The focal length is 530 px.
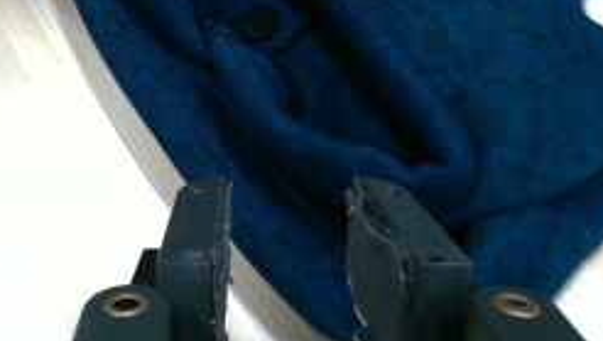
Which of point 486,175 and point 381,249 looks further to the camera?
point 486,175

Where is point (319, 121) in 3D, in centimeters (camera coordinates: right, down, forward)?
(0.5, -1.4, 16.1)

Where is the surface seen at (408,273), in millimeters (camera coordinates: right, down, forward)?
(15, 14, 76)

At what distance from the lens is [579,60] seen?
0.160m

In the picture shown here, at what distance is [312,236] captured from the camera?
0.147 meters

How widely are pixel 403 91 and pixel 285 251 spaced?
53mm

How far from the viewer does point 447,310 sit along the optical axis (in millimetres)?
76

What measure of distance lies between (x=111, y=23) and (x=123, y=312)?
13.2 centimetres

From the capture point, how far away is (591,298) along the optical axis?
0.551ft

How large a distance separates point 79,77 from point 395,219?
0.136 metres

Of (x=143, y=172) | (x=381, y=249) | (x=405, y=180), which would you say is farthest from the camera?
(x=143, y=172)

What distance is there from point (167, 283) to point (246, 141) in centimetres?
8.7

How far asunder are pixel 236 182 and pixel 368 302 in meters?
0.069

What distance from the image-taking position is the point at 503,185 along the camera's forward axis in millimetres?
147

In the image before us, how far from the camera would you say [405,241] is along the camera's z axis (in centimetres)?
8.0

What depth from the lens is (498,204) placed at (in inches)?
5.86

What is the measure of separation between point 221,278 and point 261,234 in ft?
0.211

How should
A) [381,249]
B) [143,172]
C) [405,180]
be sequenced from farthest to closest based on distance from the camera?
[143,172]
[405,180]
[381,249]

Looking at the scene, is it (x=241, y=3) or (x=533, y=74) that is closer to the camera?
(x=533, y=74)

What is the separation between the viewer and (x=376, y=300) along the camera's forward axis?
0.287 ft

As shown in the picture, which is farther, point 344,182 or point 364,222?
point 344,182

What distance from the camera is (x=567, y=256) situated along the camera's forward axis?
163 mm

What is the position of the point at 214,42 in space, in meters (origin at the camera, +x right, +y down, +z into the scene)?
(-0.027, -0.039, 0.161)
